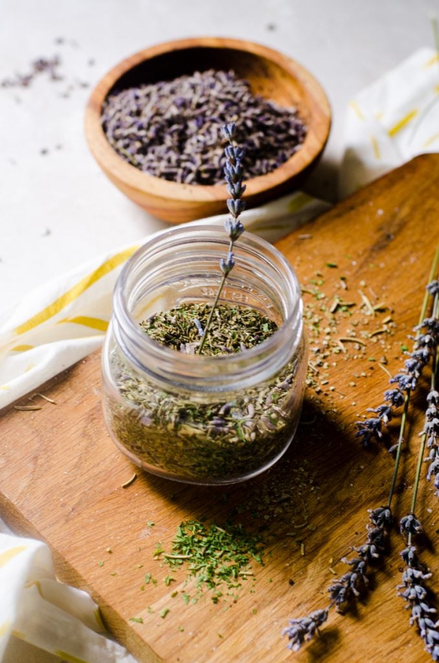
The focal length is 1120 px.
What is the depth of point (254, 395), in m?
0.394
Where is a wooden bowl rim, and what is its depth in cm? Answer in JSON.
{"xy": [206, 190], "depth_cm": 50.0}
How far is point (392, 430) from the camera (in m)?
0.440
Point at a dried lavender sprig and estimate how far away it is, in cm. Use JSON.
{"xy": [234, 210], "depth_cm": 38.1}
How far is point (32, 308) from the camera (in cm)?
46.8
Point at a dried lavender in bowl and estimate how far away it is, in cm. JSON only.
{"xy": [195, 127], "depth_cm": 53.2}
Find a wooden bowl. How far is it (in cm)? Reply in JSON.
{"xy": [261, 81], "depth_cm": 58.2}
